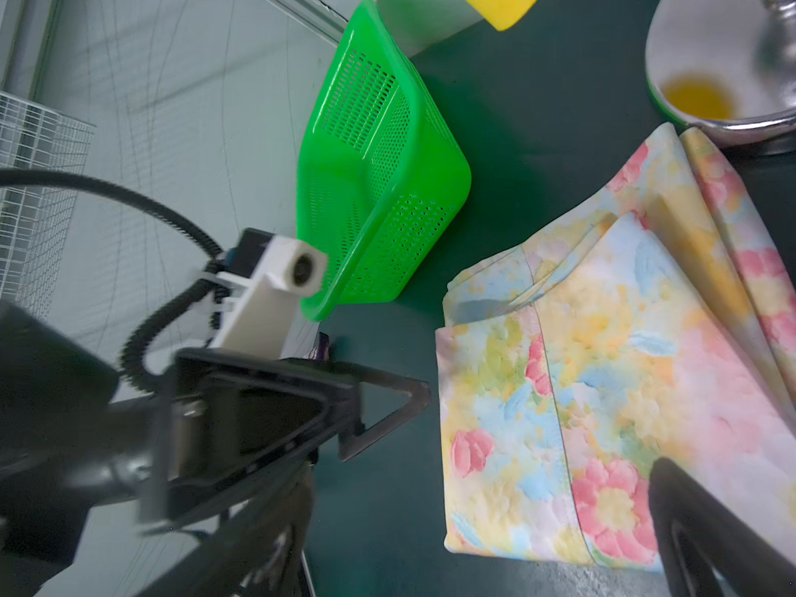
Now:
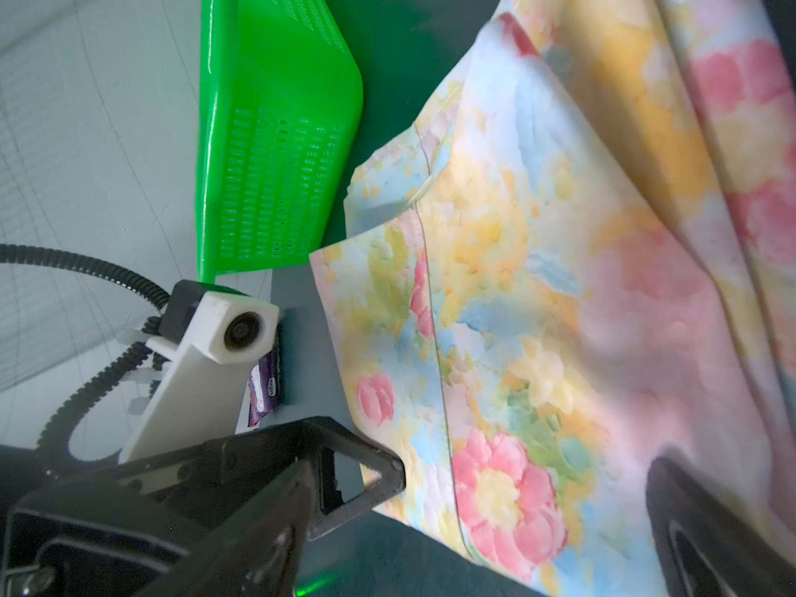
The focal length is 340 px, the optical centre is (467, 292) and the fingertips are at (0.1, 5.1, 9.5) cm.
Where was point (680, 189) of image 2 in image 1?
[733, 310]
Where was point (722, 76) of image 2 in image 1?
[752, 261]
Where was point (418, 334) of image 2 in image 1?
[534, 394]
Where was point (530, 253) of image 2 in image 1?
[632, 334]
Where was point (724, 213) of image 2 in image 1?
[757, 325]
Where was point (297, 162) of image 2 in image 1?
[413, 228]
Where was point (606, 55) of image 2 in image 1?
[688, 239]
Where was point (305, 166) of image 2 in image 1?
[417, 232]
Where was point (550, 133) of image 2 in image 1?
[657, 267]
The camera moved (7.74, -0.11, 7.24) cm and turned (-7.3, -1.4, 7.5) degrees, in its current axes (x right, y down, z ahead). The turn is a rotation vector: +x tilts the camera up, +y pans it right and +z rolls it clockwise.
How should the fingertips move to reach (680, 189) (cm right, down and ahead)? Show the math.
In image 1: (733, 310)
Lens distortion: small
Corrected for the turn = (733, 310) rotated by (7.3, 1.4, -7.5) degrees = (746, 230)
Disparity in x = 746 − 680 = 66 px
Pixels from centre = 746 − 467 = 279 px
Depth = (focal length × move right − pixels from centre × move ahead) / disparity = (340 × 7.74 − 279 × 7.24) / 66 = (2631.6 − 2019.96) / 66 = 611.64 / 66 = 9.3 cm
Right of the camera ≈ 5.8 cm
Down from the camera ≈ -2.6 cm
From the fingertips = (right, down, depth) − fingertips = (5.8, -2.6, 9.3) − (0.1, 5.1, 9.5) = (5.7, -7.7, -0.2) cm
If I closed now, would that point be between the fingertips? no
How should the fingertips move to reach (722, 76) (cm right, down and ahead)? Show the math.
In image 1: (752, 261)
Lens distortion: small, but non-square pixels can throw off triangulation
Estimated depth ≈ 8.3 cm
Right of the camera ≈ 6.2 cm
Down from the camera ≈ -4.9 cm
From the fingertips = (right, down, depth) − fingertips = (6.2, -4.9, 8.3) − (0.1, 5.1, 9.5) = (6.1, -10.0, -1.2) cm
If I closed now, would that point be between the fingertips? no
